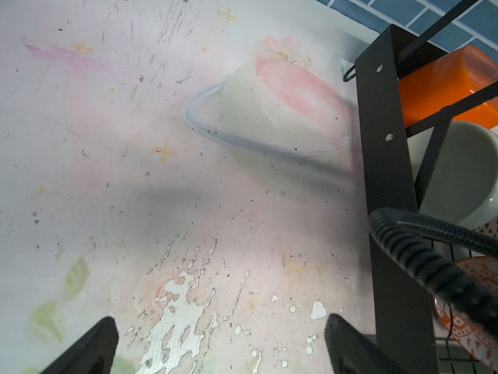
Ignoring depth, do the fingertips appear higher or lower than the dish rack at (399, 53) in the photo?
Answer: Lower
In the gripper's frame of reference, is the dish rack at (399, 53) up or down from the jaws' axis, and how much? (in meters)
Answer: 0.117m up
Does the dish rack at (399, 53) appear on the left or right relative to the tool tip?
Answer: Right
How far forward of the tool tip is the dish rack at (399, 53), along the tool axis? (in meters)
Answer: 0.245m
